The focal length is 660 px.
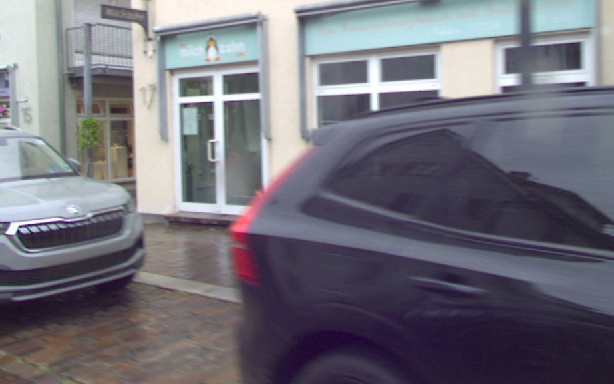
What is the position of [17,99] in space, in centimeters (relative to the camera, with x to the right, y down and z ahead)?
(-646, -200, 1457)

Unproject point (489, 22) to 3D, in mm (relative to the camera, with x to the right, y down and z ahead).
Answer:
(2146, -1946, 7754)

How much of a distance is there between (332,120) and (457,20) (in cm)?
549

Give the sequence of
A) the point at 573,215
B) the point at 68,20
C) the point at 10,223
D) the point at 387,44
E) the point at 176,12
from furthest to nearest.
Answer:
the point at 68,20 → the point at 176,12 → the point at 387,44 → the point at 10,223 → the point at 573,215

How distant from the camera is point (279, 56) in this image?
31.0 feet

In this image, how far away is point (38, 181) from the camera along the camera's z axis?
6160 mm

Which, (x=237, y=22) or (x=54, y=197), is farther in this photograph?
(x=237, y=22)

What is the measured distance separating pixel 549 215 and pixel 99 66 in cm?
1309

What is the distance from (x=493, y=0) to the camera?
7701 millimetres

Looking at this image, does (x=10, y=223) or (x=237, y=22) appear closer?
(x=10, y=223)

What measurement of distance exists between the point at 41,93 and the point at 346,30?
8.40 metres

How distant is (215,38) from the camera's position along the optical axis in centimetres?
1000

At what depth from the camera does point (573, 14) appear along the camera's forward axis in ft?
23.9

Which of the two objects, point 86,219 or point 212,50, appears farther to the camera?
point 212,50

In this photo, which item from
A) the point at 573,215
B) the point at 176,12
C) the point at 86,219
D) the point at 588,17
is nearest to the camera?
the point at 573,215

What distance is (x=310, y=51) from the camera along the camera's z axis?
9149mm

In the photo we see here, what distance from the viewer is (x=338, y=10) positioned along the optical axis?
8730 millimetres

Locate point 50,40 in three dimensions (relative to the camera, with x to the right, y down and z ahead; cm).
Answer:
(-568, -327, 1441)

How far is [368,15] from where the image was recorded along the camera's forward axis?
28.3ft

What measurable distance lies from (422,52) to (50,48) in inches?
372

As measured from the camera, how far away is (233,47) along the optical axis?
982 cm

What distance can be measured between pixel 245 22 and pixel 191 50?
1.27m

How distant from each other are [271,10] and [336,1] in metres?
1.21
